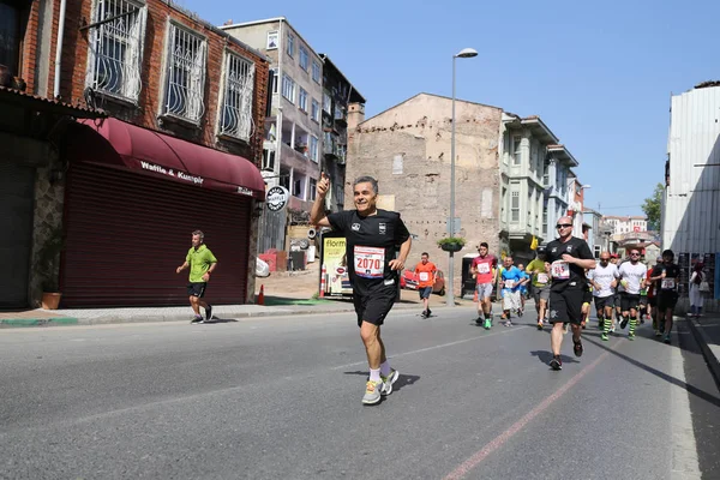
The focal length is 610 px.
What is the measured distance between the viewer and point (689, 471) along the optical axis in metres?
3.81

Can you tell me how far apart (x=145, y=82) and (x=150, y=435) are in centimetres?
1327

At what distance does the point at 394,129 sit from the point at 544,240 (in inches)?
646

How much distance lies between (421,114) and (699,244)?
19.3m

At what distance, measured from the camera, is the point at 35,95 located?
468 inches

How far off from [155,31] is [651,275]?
1338cm

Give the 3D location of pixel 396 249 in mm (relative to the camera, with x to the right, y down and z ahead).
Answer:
(349, 86, 5859)

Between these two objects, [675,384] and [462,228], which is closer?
[675,384]

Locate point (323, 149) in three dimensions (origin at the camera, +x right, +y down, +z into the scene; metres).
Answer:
(-2.96, -7.32, 49.59)

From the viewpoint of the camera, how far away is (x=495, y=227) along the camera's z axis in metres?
40.2

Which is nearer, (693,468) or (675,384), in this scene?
(693,468)

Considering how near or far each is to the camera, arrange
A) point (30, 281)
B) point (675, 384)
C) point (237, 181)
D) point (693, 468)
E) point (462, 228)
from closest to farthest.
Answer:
1. point (693, 468)
2. point (675, 384)
3. point (30, 281)
4. point (237, 181)
5. point (462, 228)

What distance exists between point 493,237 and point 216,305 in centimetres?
2594

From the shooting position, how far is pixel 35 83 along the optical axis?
41.9ft

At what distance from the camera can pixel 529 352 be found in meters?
9.52

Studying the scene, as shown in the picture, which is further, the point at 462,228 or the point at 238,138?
the point at 462,228

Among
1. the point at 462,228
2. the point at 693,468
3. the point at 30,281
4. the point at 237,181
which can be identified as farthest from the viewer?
the point at 462,228

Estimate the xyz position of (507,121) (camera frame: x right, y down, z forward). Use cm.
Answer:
(978, -787, 4084)

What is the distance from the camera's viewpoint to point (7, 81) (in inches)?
466

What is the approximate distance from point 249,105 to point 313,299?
808 cm

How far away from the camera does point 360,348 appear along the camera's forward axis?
902 centimetres

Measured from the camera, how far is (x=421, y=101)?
42.0 m

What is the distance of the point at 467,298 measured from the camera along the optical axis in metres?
37.2
